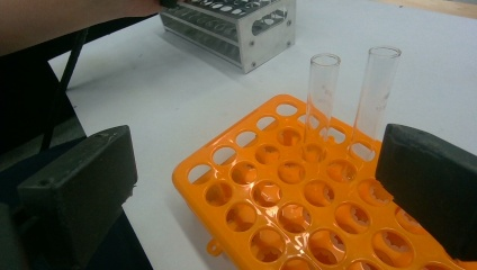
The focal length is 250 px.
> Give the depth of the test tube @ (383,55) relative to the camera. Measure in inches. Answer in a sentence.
The estimated depth of the test tube @ (383,55) from the camera is 4.8 in.
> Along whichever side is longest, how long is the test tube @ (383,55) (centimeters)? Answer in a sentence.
Judging from the image, the test tube @ (383,55) is about 7.0 cm long.
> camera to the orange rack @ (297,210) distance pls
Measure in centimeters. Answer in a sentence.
Along the camera's viewing axis, the orange rack @ (297,210) is 14.7 cm out.
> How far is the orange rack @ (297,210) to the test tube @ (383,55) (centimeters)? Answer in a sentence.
distance from the orange rack @ (297,210) to the test tube @ (383,55) is roughly 9.7 cm
